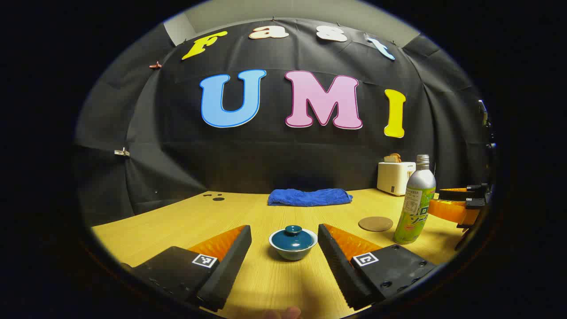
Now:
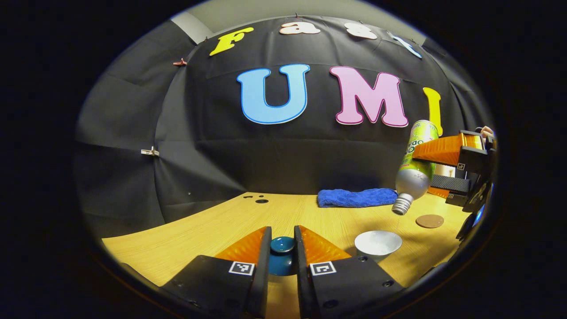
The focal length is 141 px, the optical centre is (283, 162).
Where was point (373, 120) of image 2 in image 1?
[323, 123]
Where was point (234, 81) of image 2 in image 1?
[197, 86]
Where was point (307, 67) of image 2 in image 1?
[264, 72]
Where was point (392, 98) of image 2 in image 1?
[347, 101]
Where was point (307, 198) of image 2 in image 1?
[260, 197]
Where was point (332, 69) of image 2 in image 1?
[287, 73]
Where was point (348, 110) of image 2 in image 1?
[298, 113]
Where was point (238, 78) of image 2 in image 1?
[201, 83]
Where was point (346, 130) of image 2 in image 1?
[296, 133]
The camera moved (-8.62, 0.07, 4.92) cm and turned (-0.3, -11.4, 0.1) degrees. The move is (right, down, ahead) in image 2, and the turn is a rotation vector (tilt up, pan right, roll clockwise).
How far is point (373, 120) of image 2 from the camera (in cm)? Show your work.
Match in image 1: (323, 123)
Lens distortion: too large to triangulate
Depth ≈ 49.0 cm
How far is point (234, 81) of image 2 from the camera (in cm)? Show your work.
Match in image 1: (197, 86)
Lens distortion: too large to triangulate
Depth ≈ 53.7 cm
